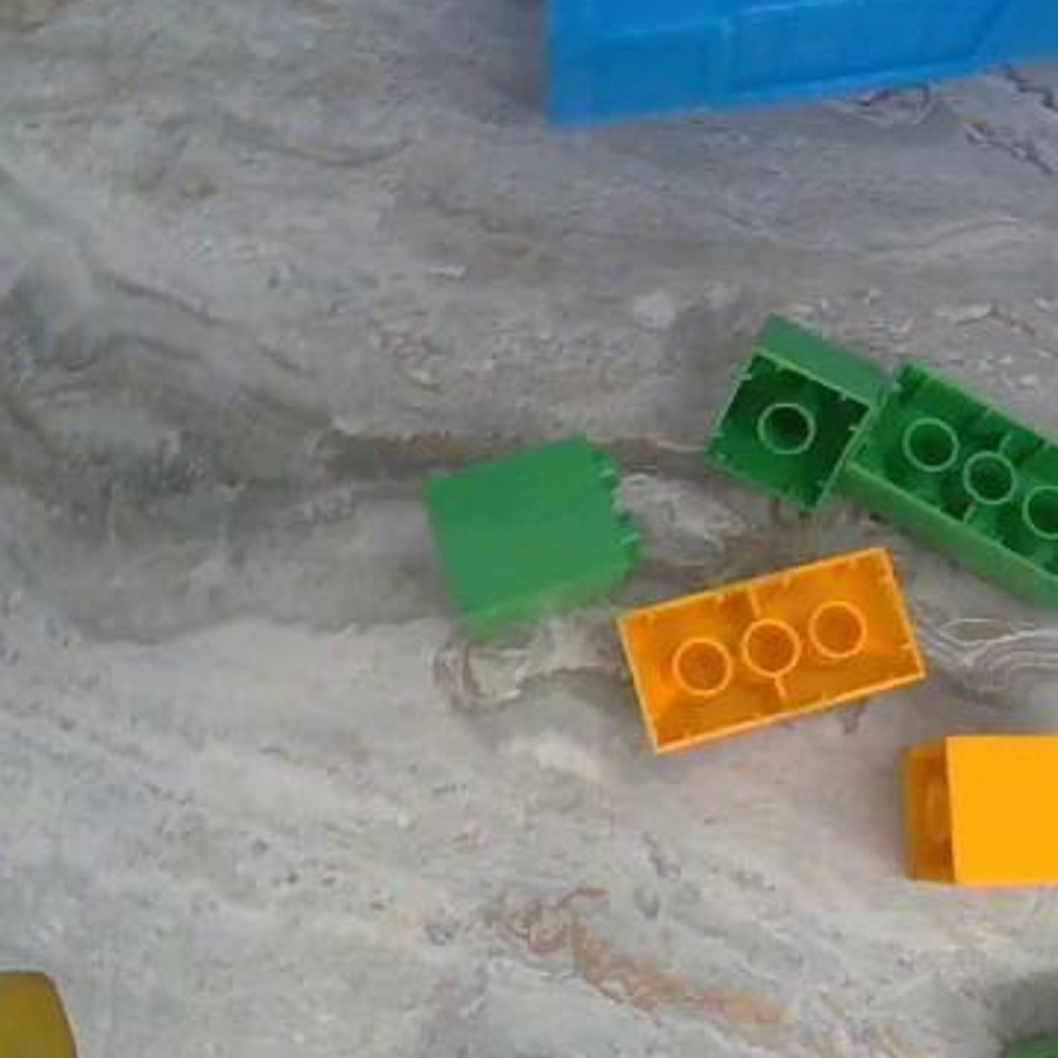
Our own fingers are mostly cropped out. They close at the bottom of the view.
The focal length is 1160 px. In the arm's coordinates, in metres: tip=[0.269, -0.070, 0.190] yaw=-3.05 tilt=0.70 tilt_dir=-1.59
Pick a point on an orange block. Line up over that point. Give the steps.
Orange block: pixel (738, 655)
Where the gripper would land: (572, 944)
Gap right in the picture ≈ 0.036 m
Gap up in the picture ≈ 0.064 m
Picture right, in the arm's axes = (cos(yaw), sin(yaw)) = (cos(-3.05), sin(-3.05)) = (-0.996, -0.091)
Picture up, in the arm's axes = (-sin(yaw), cos(yaw)) = (0.091, -0.996)
Move = gap right × picture right + gap up × picture up = 0.036 × (-0.996, -0.091) + 0.064 × (0.091, -0.996) = (-0.030, -0.067) m
Goal = tip + move = (0.269, -0.070) + (-0.030, -0.067) = (0.239, -0.137) m
Length of the move = √((-0.030)² + (-0.067)²) = 0.073 m
Lined up before moving (within 0.02 m)? 0.073 ≥ 0.02, so no
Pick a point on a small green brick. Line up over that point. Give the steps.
Small green brick: pixel (534, 537)
Where the gripper would land: (572, 944)
Gap right in the picture ≈ -0.010 m
Gap up in the picture ≈ 0.085 m
Picture right, in the arm's axes = (cos(yaw), sin(yaw)) = (cos(-3.05), sin(-3.05)) = (-0.996, -0.091)
Picture up, in the arm's axes = (-sin(yaw), cos(yaw)) = (0.091, -0.996)
Move = gap right × picture right + gap up × picture up = -0.010 × (-0.996, -0.091) + 0.085 × (0.091, -0.996) = (0.018, -0.084) m
Goal = tip + move = (0.269, -0.070) + (0.018, -0.084) = (0.287, -0.154) m
Length of the move = √(0.018² + (-0.084)²) = 0.086 m
Lined up before moving (within 0.02 m)? 0.086 ≥ 0.02, so no
